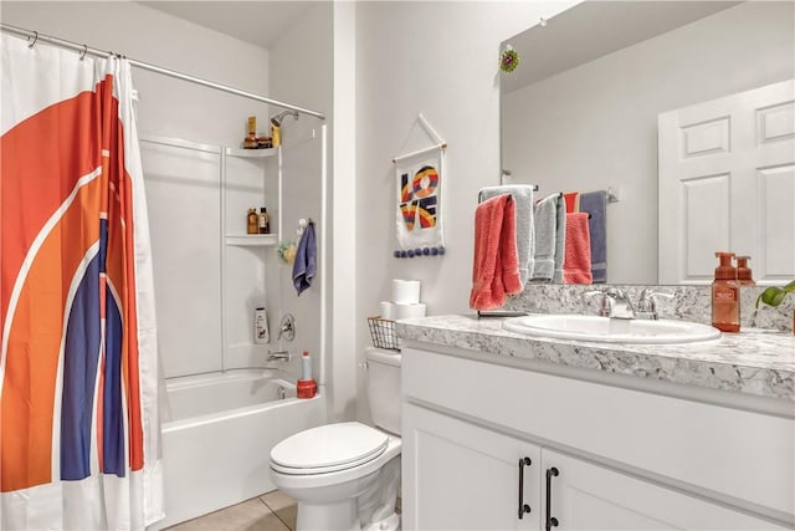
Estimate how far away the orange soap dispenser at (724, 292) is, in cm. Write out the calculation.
Edges: (726, 251), (725, 332)
Real size ≈ 19.6 cm
Size in pixels = sqrt((726 - 725)^2 + (332 - 251)^2) = 81 px
Focal length ≈ 430 px
Distance from the camera = focal length * real size / size in pixels = 430 * 19.6 / 81 = 104.0 cm
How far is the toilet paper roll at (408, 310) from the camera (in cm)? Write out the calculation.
Edges: (394, 311), (426, 310)
Real size ≈ 14.4 cm
Size in pixels = sqrt((426 - 394)^2 + (311 - 310)^2) = 32 px
Distance from the camera = focal length * real size / size in pixels = 430 * 14.4 / 32 = 193.5 cm
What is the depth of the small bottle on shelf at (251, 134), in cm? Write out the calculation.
Edges: (250, 116), (250, 149)
Real size ≈ 22.5 cm
Size in pixels = 149 - 116 = 33 px
Distance from the camera = focal length * real size / size in pixels = 430 * 22.5 / 33 = 293.2 cm
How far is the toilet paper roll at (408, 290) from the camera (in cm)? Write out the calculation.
Edges: (392, 291), (420, 291)
Real size ≈ 13.0 cm
Size in pixels = 420 - 392 = 28 px
Distance from the camera = focal length * real size / size in pixels = 430 * 13.0 / 28 = 199.6 cm
